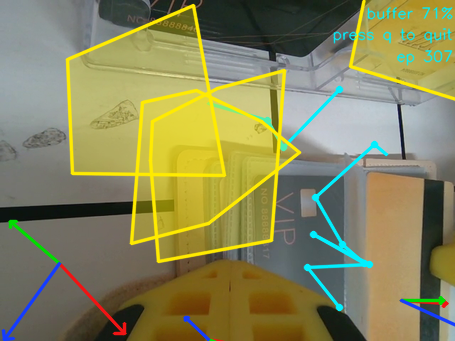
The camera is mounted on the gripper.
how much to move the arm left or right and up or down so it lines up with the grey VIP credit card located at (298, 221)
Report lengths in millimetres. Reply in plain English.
26mm to the right and 8mm up.

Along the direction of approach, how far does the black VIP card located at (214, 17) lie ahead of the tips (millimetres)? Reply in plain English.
Approximately 39mm.

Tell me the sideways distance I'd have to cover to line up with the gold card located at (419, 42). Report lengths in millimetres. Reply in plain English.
For the gold card located at (419, 42): 92mm to the right.

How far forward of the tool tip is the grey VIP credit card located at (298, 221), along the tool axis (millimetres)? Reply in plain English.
Something like 19mm.

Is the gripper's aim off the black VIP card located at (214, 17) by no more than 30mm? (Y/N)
N

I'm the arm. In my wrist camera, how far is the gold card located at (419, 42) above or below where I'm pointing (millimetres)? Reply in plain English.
Looks like 68mm up.

